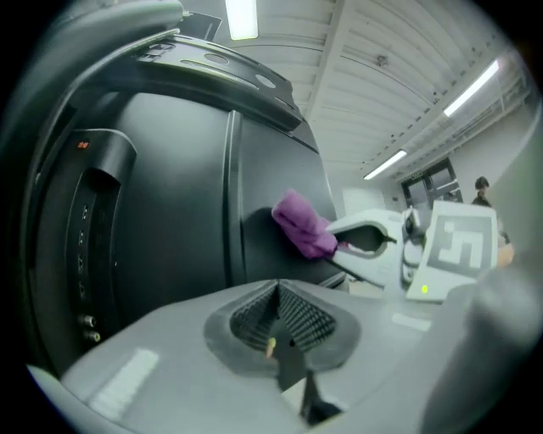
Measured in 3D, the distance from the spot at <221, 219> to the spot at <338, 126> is 96 inches.
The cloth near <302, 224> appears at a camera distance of 6 inches.
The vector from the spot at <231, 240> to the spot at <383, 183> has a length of 190 inches.
